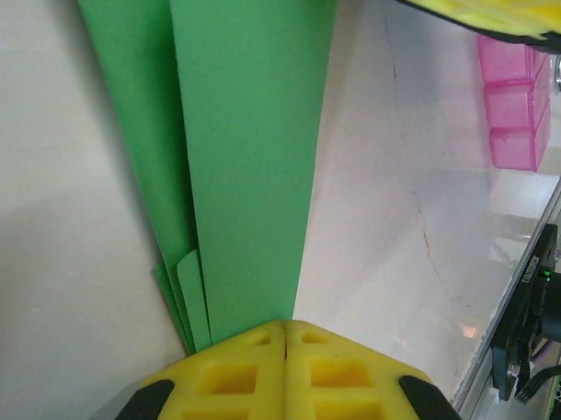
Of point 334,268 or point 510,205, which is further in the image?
point 510,205

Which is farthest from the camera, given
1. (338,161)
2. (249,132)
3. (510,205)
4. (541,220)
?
(541,220)

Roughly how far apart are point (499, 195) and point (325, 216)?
190mm

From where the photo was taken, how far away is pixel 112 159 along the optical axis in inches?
2.42

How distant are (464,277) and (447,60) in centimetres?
12.2

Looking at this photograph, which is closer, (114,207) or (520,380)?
(114,207)

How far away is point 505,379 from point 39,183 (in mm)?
356

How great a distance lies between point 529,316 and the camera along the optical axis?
32.3cm

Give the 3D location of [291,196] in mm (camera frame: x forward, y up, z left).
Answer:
(87, 3, -3)

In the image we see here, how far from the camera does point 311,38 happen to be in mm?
80

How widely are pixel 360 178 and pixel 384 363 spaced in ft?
0.204

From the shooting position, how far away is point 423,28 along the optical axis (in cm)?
13.5

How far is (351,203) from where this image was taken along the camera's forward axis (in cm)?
11.5

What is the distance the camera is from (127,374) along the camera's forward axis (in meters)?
0.068

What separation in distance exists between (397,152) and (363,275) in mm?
46

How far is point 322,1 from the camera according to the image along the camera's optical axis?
80mm

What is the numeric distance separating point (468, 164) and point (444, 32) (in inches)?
2.81

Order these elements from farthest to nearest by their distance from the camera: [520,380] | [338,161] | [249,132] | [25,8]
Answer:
[520,380]
[338,161]
[249,132]
[25,8]

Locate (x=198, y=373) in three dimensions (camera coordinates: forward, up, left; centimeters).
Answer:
(6.7, -3.0, 1.5)

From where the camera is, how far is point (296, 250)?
9.2cm

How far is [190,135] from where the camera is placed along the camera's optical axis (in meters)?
0.065

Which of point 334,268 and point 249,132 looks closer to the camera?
point 249,132

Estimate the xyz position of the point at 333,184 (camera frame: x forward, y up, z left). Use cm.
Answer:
(10.7, 0.8, -1.6)
